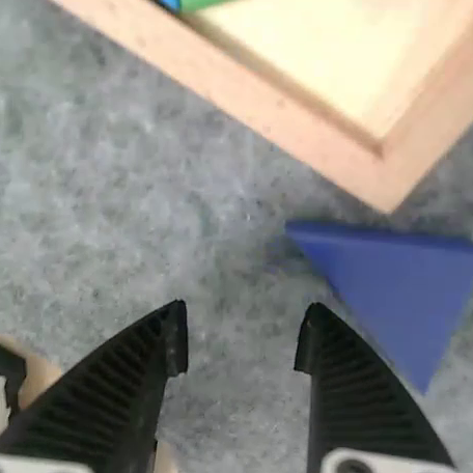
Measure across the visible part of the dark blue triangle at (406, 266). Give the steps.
Physical size ≈ 3.2 cm
Endpoints: (352, 310), (444, 237)
Size in pixels = √((444 - 352)² + (310 - 237)²) = 117 px
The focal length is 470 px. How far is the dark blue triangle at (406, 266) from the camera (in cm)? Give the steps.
Distance = focal length · physical size / size in pixels = 470 · 3.2 / 117 = 12.9 cm
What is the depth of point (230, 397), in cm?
15.9
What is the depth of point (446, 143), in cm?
11.0
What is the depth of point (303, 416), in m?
0.161
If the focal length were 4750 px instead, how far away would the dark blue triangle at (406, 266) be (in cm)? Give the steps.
Distance = focal length · physical size / size in pixels = 4750 · 3.2 / 117 = 129.9 cm
